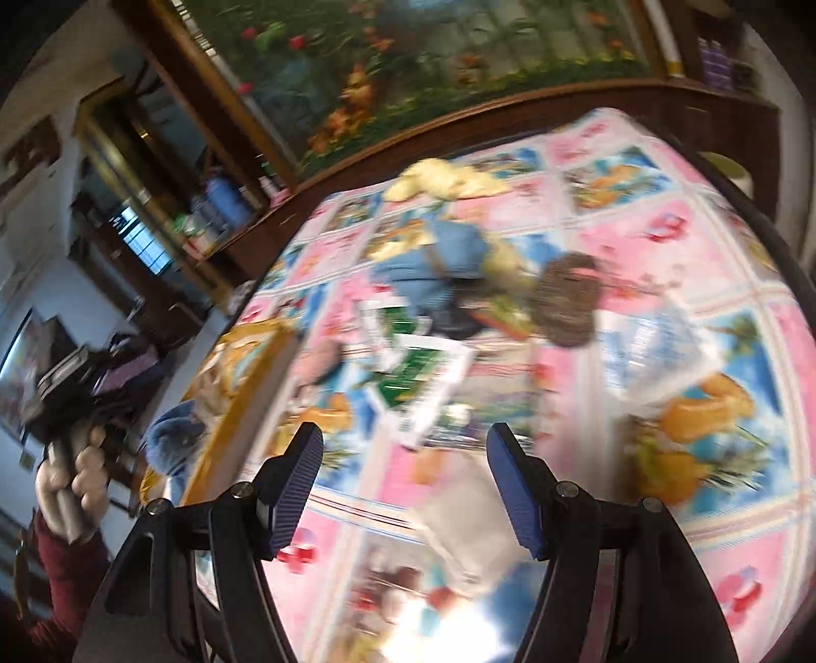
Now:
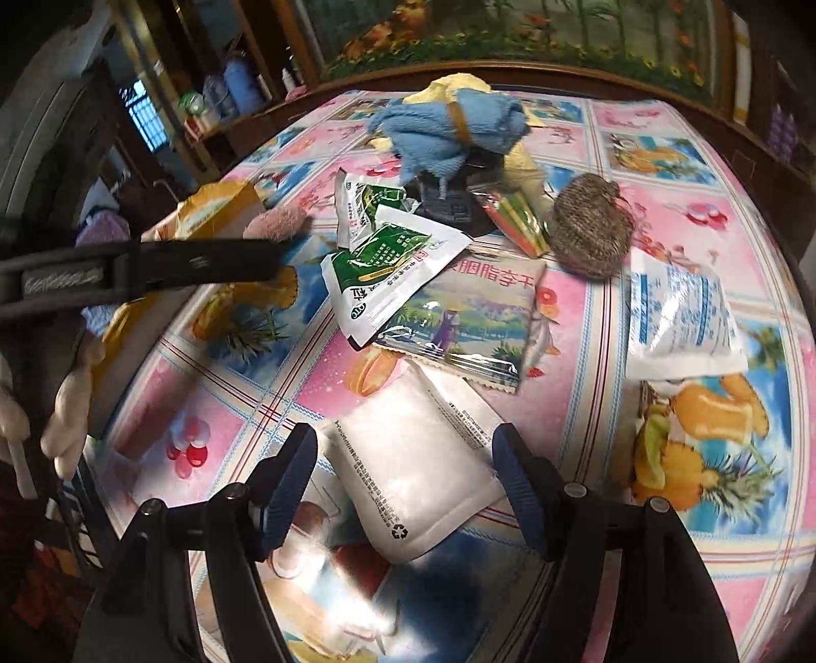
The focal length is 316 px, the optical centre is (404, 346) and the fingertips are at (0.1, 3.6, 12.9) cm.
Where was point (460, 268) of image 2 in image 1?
[471, 372]
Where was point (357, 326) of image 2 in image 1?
[409, 436]
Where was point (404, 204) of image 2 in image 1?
[417, 326]
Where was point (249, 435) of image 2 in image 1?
[348, 531]
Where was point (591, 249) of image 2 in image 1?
[565, 328]
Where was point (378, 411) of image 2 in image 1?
[442, 494]
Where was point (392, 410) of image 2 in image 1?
[450, 493]
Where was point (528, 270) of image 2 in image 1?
[522, 357]
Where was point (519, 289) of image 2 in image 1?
[518, 377]
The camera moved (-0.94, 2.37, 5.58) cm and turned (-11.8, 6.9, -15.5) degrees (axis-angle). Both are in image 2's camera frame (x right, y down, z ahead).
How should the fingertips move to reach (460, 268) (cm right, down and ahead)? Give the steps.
Match in image 1: (471, 372)
Lens distortion: too large to triangulate
Depth by eye ≈ 16.0 cm
Right of the camera ≈ 2.9 cm
Down from the camera ≈ -4.1 cm
Offset = (right, down, depth) - fingertips = (2.9, -4.1, 16.0) - (0.1, 3.6, 12.9) = (2.8, -7.7, 3.1) cm
Would the fingertips close on that exact spot? no
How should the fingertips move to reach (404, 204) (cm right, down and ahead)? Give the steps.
Match in image 1: (417, 326)
Lens distortion: too large to triangulate
Depth by eye ≈ 20.1 cm
Right of the camera ≈ 0.0 cm
Down from the camera ≈ -9.7 cm
Offset = (right, down, depth) - fingertips = (0.0, -9.7, 20.1) - (0.1, 3.6, 12.9) = (-0.1, -13.3, 7.2) cm
Would the fingertips close on that exact spot? no
